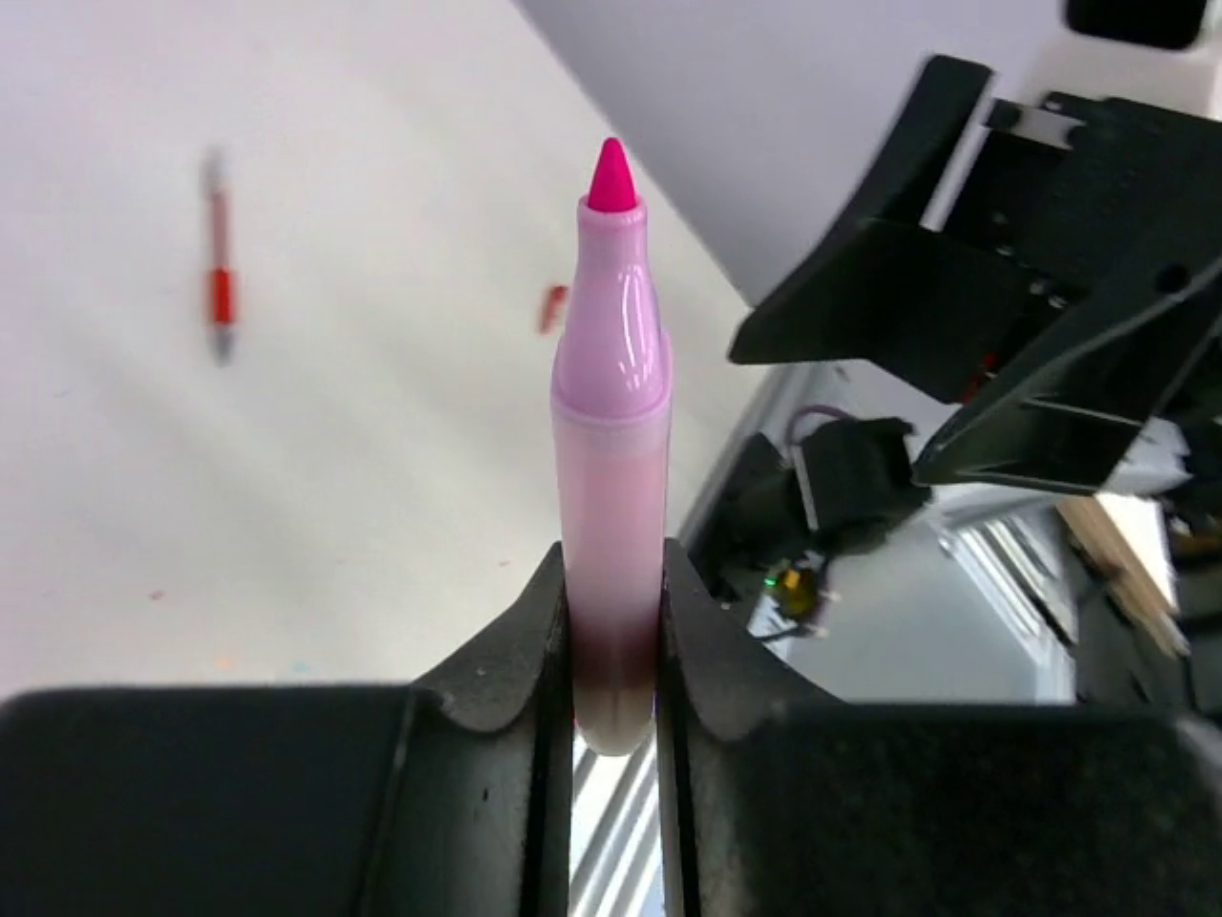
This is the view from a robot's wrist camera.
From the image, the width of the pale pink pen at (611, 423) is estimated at 1.4 cm.
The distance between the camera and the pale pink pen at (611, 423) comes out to 8.5 cm.
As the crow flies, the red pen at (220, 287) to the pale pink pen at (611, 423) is 36.8 cm.
